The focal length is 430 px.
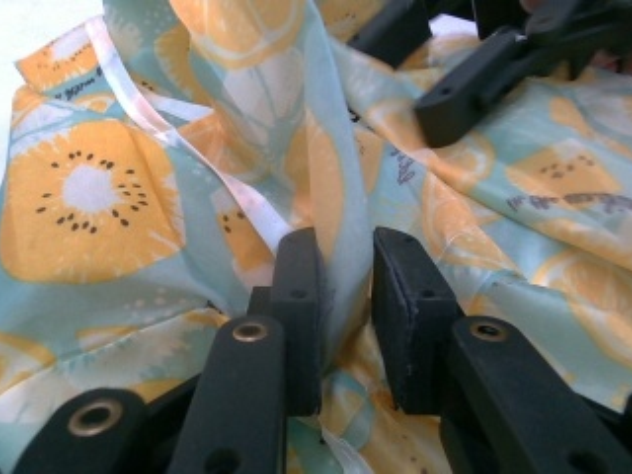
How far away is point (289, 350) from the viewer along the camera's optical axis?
7.6 centimetres

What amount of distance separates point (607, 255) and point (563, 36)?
0.231ft

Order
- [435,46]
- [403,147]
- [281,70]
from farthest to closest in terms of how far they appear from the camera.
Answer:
1. [435,46]
2. [403,147]
3. [281,70]

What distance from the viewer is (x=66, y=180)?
10.0 centimetres

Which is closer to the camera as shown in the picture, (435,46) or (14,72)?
(435,46)

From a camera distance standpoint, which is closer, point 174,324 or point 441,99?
point 174,324

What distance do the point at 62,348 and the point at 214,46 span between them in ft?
0.299

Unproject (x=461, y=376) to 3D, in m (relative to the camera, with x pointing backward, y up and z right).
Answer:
(-0.068, -0.022, 0.023)

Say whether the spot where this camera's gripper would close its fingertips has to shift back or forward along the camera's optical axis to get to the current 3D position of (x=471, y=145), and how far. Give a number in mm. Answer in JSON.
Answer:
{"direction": "forward", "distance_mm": 34}

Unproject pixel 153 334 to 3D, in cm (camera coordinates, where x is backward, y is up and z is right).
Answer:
(-8.8, -2.0, -3.4)

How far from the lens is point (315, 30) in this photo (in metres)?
0.112

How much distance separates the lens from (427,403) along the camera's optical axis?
0.263 feet

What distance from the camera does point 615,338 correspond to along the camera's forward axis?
0.319ft

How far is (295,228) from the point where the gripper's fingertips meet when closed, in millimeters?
16

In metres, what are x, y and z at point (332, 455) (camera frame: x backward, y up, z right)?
(-0.086, -0.044, 0.003)

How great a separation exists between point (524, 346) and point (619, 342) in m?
0.046

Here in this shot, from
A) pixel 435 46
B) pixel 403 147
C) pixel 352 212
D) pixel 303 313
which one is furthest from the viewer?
pixel 435 46

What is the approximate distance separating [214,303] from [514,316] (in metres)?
0.069

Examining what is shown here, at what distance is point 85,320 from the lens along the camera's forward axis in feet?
0.285

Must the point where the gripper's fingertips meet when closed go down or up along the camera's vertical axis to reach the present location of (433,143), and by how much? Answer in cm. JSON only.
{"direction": "up", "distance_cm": 4.0}

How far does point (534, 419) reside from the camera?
5.3cm

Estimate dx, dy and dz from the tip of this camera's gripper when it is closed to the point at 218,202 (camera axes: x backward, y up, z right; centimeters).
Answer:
(-0.1, 1.7, -3.3)

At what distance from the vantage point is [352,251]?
0.096m

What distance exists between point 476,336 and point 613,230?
0.283 ft

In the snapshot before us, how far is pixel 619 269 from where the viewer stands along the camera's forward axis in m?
0.129

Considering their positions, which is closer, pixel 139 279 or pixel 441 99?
pixel 139 279
